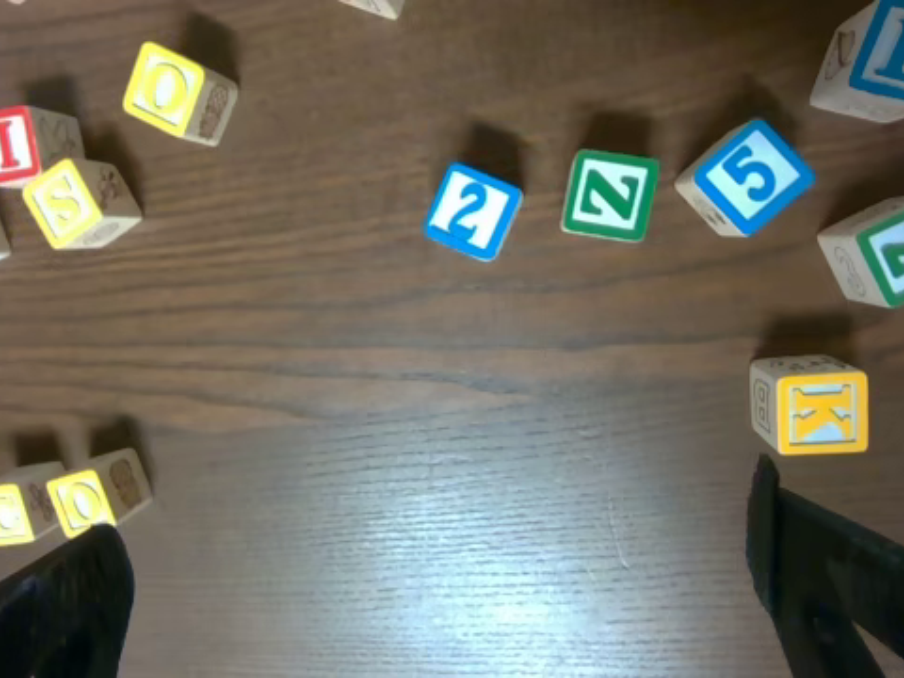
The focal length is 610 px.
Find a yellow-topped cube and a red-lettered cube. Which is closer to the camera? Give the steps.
Yellow-topped cube: pixel (807, 388), depth ≈ 22.1 cm
Red-lettered cube: pixel (23, 134), depth ≈ 26.0 cm
Comparison: 22.1 < 26.0
Answer: yellow-topped cube
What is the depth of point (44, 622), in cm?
7.5
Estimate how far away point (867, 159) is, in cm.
23.3
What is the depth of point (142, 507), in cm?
31.6
